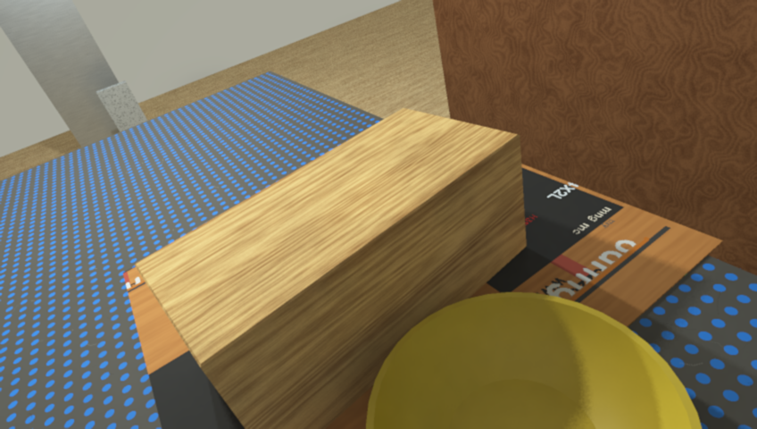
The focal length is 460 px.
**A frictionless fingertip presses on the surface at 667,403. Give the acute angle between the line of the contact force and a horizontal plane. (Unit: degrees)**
Roughly 27°

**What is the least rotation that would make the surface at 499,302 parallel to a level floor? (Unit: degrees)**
Roughly 64°

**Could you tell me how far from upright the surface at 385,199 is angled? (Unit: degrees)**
Roughly 90°

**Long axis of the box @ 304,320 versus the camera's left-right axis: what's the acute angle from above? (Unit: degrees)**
Roughly 41°

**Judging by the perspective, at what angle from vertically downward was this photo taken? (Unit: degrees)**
Roughly 56°

